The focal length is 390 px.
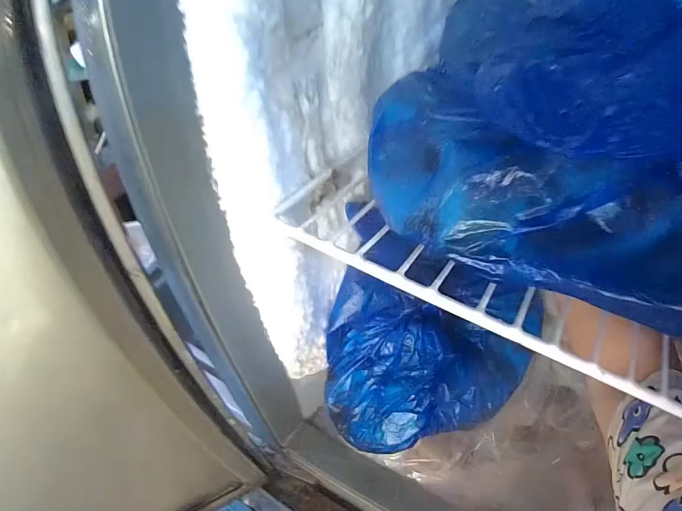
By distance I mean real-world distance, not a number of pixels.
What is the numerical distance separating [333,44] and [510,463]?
45.7cm

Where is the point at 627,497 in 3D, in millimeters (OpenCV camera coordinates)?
(188, 155, 164)

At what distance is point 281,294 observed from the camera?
0.322 metres

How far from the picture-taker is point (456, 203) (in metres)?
0.182

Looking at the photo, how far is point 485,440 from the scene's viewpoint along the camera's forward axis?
1.149 feet

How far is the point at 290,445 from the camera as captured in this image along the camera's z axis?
17.68 inches

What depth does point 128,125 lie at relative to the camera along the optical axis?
0.179m

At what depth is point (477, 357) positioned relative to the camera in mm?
361

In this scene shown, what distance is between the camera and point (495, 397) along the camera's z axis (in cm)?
36.4

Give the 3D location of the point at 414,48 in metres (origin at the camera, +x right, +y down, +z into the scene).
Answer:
(0.071, -0.216, 0.352)

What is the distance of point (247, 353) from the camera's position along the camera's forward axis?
1.072 feet

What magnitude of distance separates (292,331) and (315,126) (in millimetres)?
184

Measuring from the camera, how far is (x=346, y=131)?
322 mm

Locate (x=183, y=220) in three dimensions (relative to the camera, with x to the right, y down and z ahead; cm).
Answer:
(-10.3, -2.5, 23.7)

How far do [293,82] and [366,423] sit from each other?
1.030 feet
